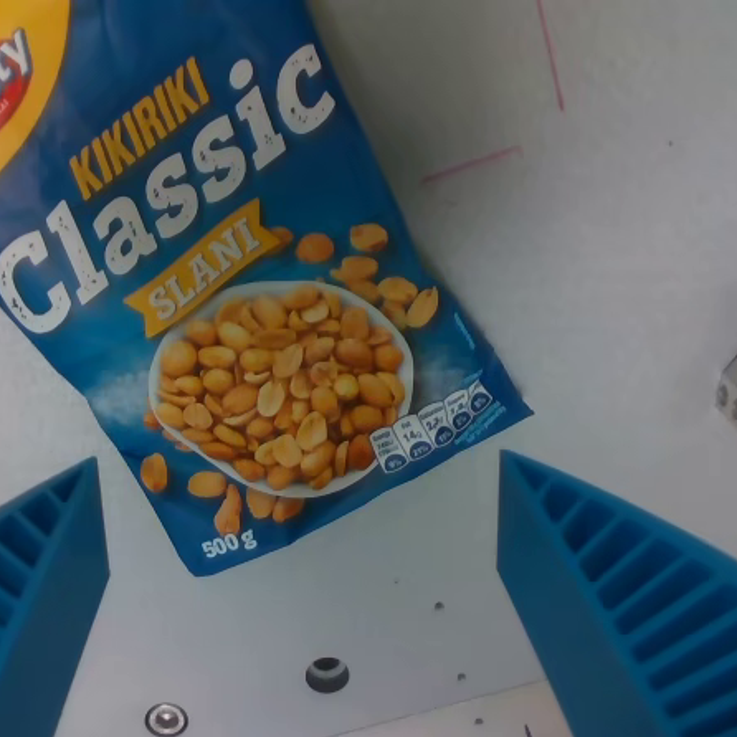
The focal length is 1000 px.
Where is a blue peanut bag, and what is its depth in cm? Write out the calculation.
Position in the image: (151, 174)
Edge pixels: (9, 313), (327, 61)
Size in pixels = √((327 − 9)² + (313 − 61)²) = 406 px
Real size ≈ 11.4 cm
Depth = focal length × real size ÷ size in pixels = 1000 × 11.4 ÷ 406 = 28.1 cm
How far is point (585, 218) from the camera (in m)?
0.30
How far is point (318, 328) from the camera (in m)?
0.29
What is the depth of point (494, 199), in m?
0.30
